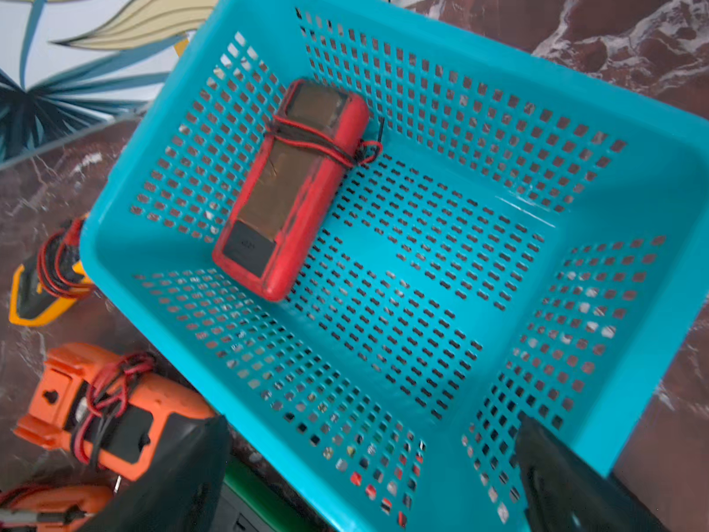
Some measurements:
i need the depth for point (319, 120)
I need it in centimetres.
It's roughly 26.5 cm from the lens.
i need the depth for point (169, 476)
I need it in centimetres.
It's roughly 7.3 cm from the lens.
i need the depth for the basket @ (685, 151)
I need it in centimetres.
It's roughly 14.3 cm from the lens.
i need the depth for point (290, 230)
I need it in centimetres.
It's roughly 26.0 cm from the lens.
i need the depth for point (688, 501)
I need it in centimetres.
It's roughly 19.9 cm from the lens.
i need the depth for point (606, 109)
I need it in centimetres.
It's roughly 15.4 cm from the lens.
